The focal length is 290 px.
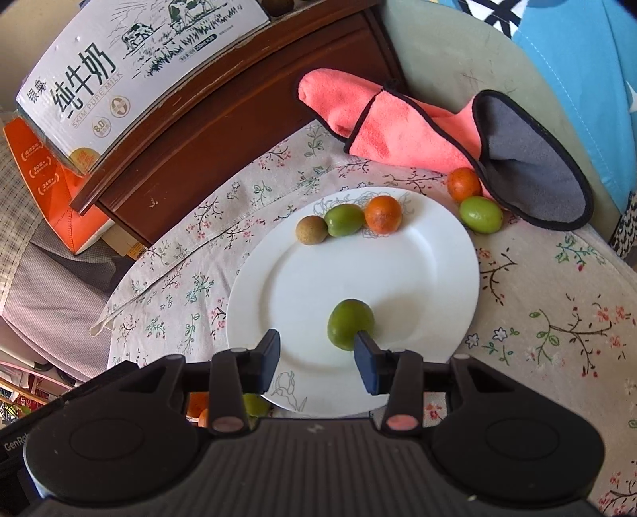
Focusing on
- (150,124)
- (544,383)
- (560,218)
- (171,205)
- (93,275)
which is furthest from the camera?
(93,275)

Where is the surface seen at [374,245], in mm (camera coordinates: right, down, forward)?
(49, -18, 241)

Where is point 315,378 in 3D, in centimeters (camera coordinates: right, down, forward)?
(0.1, 7.3, 18.6)

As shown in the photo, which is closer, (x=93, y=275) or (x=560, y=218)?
(x=560, y=218)

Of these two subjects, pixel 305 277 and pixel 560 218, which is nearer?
pixel 560 218

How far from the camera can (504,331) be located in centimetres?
15.6

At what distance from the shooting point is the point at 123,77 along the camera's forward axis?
268 millimetres

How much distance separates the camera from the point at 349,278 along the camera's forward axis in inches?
9.21

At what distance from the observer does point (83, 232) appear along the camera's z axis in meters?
0.434

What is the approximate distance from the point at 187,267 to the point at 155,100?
0.773 feet

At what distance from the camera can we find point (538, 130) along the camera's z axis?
0.542 ft

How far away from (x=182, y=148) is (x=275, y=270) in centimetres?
20.8

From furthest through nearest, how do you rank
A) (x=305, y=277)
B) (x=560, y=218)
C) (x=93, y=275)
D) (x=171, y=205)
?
(x=93, y=275)
(x=171, y=205)
(x=305, y=277)
(x=560, y=218)

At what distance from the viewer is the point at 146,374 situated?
0.239ft

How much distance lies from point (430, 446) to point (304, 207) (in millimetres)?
267

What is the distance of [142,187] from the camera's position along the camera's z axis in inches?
13.56

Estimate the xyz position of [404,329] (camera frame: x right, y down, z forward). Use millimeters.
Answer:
(59, 41, 187)

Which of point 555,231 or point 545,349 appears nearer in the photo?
point 545,349

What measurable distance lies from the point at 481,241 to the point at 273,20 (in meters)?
0.366

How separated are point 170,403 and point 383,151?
1.025 ft

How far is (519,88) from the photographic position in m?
0.161

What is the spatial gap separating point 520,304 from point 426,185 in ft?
0.474

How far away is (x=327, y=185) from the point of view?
326 mm
